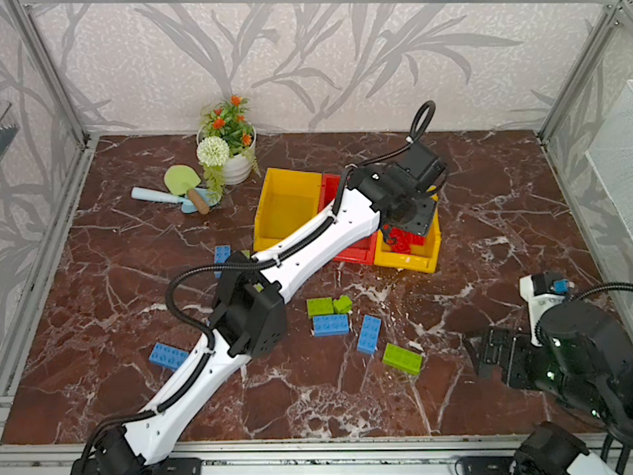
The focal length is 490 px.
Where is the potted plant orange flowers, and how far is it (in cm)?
(226, 145), 101.0 cm
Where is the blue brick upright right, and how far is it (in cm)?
(369, 331), 89.7 cm
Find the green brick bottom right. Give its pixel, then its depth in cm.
(405, 361), 85.9 cm
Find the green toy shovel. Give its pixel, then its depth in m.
(180, 180), 1.139 m
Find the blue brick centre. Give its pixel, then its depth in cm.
(326, 325), 90.5 cm
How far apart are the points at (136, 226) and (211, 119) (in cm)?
28.5
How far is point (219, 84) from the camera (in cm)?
116.2
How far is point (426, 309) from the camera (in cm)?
93.7
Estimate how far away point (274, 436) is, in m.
0.800
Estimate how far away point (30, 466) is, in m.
0.783
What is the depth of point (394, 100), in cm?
119.6
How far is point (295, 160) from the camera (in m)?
1.185
